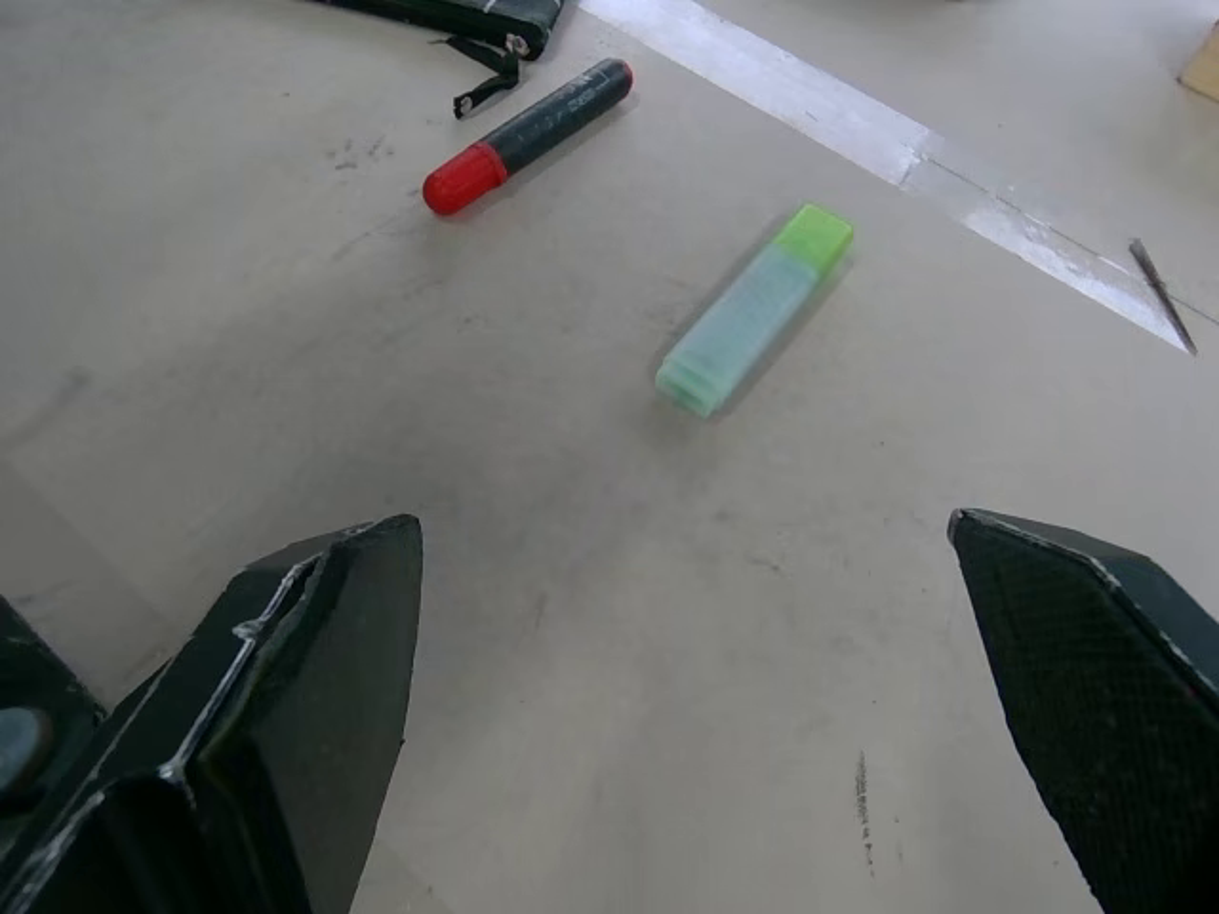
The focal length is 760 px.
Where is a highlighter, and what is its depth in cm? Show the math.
Pixel: (757, 307)
Edge pixels: (730, 286), (783, 332)
Apparent size = sqrt((783 - 730)^2 + (332 - 286)^2) = 70 px
Real size: about 2.2 cm
Distance from the camera = focal length * real size / apparent size = 760 * 2.2 / 70 = 23.9 cm
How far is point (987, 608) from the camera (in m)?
0.093
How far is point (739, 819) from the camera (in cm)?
16.1
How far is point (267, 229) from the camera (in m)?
0.231
